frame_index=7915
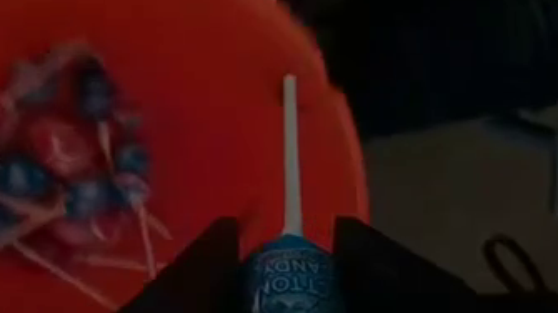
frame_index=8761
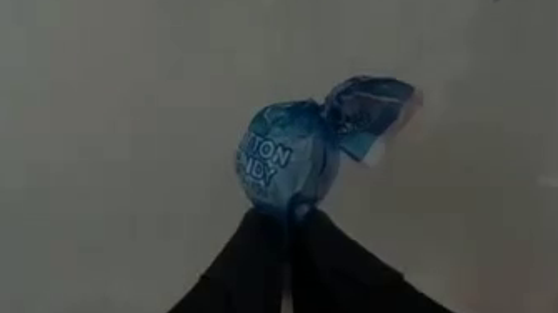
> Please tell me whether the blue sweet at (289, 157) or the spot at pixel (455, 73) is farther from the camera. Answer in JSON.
{"result": "spot at pixel (455, 73)"}
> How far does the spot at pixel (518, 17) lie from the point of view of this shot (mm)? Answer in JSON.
{"result_mm": 169}
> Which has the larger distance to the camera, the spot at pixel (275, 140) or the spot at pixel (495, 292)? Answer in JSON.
{"result": "spot at pixel (495, 292)"}
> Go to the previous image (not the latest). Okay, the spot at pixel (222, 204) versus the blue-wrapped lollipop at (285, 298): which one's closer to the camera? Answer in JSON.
{"result": "blue-wrapped lollipop at (285, 298)"}
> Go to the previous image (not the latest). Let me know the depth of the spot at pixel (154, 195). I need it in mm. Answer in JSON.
{"result_mm": 279}
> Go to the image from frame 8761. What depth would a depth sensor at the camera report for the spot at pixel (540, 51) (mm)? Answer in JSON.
{"result_mm": 169}
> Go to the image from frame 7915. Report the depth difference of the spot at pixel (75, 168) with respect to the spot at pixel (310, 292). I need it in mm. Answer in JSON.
{"result_mm": 158}
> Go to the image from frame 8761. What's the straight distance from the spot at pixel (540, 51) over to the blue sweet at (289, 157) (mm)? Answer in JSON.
{"result_mm": 110}
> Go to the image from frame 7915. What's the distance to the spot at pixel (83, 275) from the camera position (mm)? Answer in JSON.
{"result_mm": 282}
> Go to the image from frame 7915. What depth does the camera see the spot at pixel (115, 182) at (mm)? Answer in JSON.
{"result_mm": 265}
